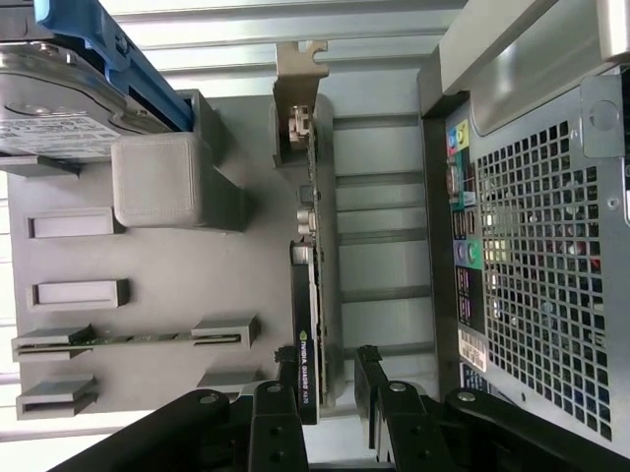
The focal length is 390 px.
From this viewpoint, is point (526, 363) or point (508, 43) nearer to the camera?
point (508, 43)

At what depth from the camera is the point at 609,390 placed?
12.6 centimetres

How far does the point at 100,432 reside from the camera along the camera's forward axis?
0.881 feet

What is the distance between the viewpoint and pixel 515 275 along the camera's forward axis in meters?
0.180

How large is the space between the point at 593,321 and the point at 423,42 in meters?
0.212

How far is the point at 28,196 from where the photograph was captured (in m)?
0.253

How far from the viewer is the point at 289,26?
0.865 feet

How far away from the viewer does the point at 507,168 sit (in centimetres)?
18.0

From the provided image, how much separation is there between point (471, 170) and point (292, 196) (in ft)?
0.365

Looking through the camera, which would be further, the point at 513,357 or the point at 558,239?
the point at 513,357

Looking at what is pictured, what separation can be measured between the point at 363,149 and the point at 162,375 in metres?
0.204

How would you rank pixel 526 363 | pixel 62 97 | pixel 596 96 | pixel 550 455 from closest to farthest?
pixel 550 455 < pixel 596 96 < pixel 62 97 < pixel 526 363

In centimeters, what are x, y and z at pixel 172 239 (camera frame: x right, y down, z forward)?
(-9.4, -0.1, 25.8)

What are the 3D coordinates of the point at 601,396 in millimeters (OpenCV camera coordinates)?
(98, 53, 130)

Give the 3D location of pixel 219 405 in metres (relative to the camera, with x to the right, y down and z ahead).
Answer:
(-0.024, 0.042, 0.099)

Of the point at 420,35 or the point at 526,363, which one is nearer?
the point at 526,363

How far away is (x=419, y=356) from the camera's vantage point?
10.56 inches

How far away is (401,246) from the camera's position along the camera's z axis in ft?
0.877

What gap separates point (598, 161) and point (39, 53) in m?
0.175

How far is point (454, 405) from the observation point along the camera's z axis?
0.333 feet

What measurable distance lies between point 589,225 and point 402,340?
160mm

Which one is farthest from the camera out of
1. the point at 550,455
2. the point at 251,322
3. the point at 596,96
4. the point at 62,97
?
the point at 251,322

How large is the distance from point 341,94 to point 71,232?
199 mm
